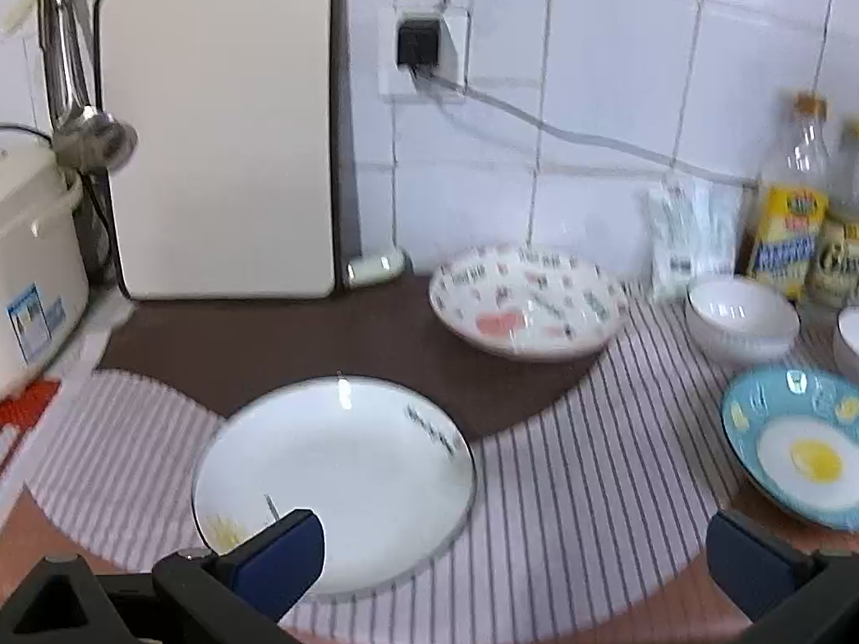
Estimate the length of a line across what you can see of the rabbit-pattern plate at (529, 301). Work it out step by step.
Physical span ≈ 19.5 cm
Edges: (428, 291), (625, 314)
Apparent span = √((625 - 428)² + (314 - 291)²) = 198 px
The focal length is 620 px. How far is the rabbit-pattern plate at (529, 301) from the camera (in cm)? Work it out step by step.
Depth = focal length · physical span / apparent span = 620 · 19.5 / 198 = 61.1 cm
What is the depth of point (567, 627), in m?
0.362
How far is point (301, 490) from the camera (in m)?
0.426
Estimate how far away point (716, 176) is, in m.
0.631
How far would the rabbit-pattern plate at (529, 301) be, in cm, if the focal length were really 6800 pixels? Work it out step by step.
Depth = focal length · physical span / apparent span = 6800 · 19.5 / 198 = 669.7 cm
